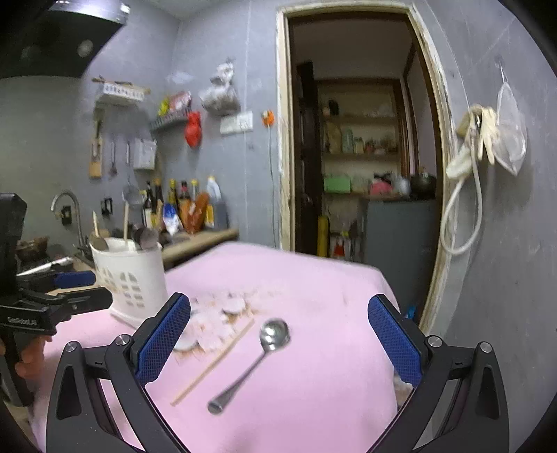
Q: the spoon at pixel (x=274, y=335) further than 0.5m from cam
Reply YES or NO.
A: NO
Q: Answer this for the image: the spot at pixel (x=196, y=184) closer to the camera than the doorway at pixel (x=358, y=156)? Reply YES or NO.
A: YES
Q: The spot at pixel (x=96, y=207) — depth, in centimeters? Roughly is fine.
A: 74
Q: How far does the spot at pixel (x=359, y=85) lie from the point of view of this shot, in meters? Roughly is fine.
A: 1.66
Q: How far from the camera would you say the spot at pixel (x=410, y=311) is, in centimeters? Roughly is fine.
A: 103
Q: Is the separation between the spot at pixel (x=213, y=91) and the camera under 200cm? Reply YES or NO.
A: YES
